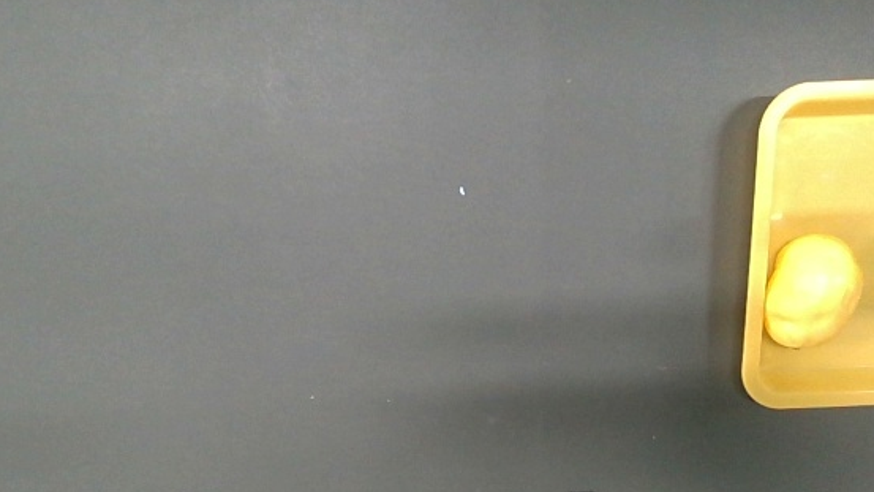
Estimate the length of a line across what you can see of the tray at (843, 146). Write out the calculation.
Real size ≈ 26.1 cm
Edge pixels: (835, 83), (835, 405)
Size in the image = 405 − 83 = 322 px
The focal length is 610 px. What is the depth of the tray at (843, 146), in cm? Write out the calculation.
Distance = focal length × real size / size in the image = 610 × 26.1 / 322 = 49.4 cm
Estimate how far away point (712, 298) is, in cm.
52.2
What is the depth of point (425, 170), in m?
0.50
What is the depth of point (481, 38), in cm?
47.7
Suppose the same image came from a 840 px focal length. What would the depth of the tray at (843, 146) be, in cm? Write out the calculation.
Distance = focal length × real size / size in the image = 840 × 26.1 / 322 = 68.1 cm
